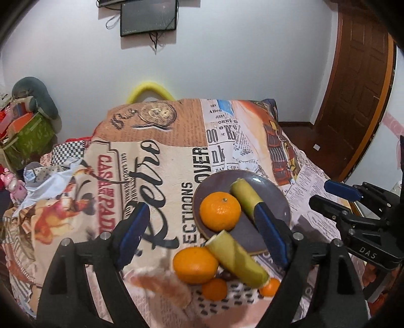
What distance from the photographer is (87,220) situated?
0.21 meters

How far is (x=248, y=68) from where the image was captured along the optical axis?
115.8 centimetres

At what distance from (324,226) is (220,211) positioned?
0.25 meters

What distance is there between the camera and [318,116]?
1.65m

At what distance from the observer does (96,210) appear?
0.23 metres

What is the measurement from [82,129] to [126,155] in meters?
1.19

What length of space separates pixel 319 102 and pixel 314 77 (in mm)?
394

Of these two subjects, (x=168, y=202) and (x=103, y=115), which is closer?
(x=168, y=202)

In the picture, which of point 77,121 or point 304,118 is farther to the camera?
point 304,118

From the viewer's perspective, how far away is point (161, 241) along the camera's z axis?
22.6 centimetres

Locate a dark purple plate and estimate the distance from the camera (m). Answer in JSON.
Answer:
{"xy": [278, 194], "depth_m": 0.300}

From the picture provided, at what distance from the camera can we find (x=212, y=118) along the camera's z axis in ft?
1.63

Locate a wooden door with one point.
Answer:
(358, 83)

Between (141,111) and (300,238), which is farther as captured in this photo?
(141,111)

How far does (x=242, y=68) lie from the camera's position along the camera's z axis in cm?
114.4

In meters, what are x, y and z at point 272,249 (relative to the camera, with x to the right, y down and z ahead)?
(0.041, 0.051, 0.074)

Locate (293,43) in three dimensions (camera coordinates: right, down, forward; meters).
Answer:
(0.923, -1.201, 1.010)

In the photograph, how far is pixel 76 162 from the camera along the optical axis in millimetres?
512

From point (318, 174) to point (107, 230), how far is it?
1.738 ft
